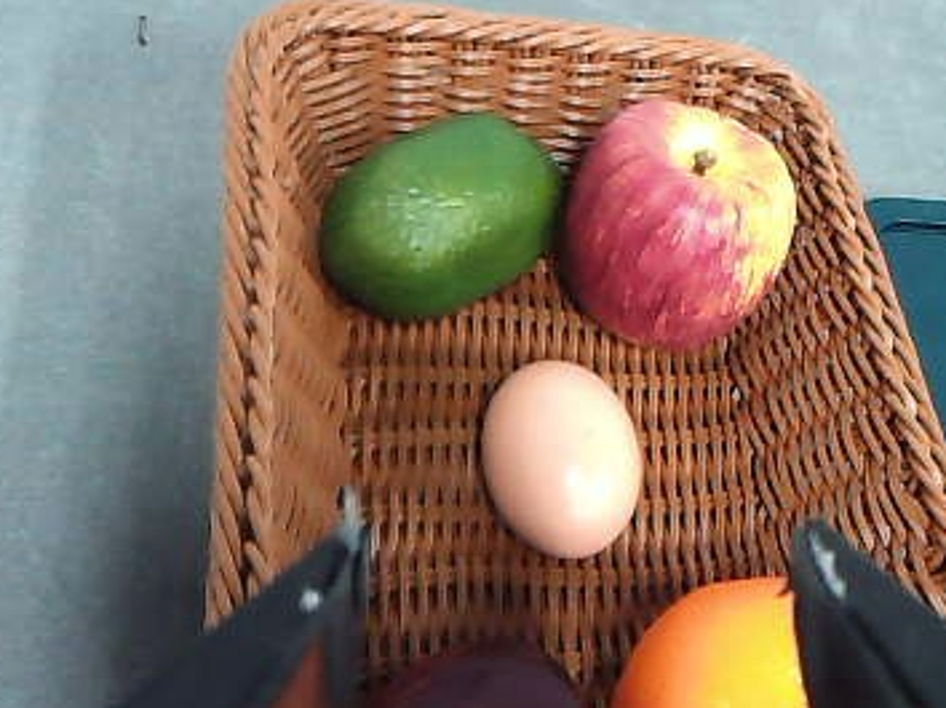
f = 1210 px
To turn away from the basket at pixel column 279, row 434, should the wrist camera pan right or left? right
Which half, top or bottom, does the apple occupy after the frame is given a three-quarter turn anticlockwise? bottom
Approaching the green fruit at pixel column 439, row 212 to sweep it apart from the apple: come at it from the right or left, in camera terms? right
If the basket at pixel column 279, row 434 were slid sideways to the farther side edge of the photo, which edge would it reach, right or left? right
